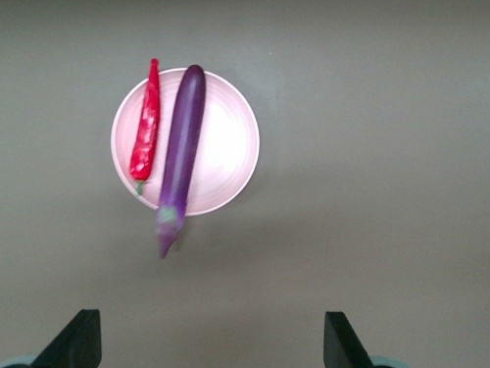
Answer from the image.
[INFO] lateral and vertical fingertip move to the purple eggplant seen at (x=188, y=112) (centimetres): left 5.5, up 11.4
[INFO] Camera frame vertical offset sign from the tool axis for the pink plate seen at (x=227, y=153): up
[INFO] forward gap from fingertips along the tool axis to the purple eggplant (centimetres): 34.0
[INFO] the pink plate distance along gripper axis (centimetres): 37.4
